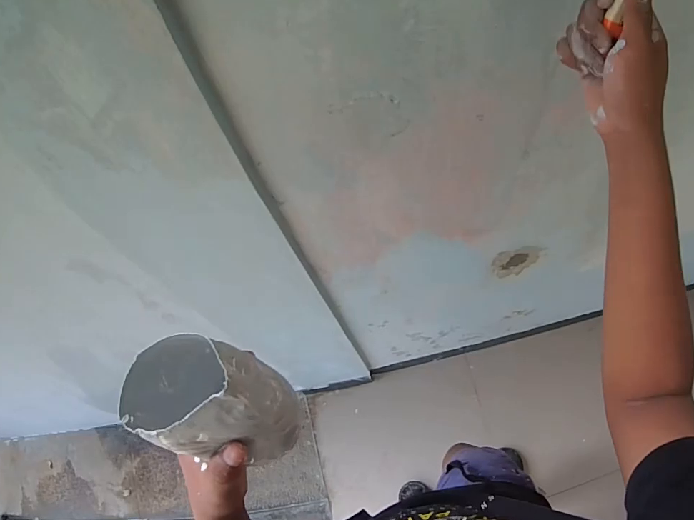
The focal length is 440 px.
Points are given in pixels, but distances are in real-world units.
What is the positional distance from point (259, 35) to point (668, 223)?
1.302 feet

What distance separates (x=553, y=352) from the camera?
1.507 metres

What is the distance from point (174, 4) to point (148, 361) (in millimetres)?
301

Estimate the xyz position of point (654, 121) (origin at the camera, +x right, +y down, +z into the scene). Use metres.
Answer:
(0.218, -0.106, 0.250)

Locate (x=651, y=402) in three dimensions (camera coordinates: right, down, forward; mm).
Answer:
(253, 119, 290)

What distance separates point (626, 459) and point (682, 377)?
8.8cm

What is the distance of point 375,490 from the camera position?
133.6 cm

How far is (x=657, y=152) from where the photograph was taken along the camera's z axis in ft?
0.853

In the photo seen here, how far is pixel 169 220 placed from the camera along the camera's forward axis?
56.4cm

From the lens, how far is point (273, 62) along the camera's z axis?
0.409 meters

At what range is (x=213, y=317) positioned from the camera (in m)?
0.854

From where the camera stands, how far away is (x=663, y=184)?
268mm

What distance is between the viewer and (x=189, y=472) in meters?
0.315

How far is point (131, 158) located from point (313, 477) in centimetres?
128.8

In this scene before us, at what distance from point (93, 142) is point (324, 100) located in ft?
0.867

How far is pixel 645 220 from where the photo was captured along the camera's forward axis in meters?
0.281

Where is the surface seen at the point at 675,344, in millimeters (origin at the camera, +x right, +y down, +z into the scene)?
(269, 68, 283)
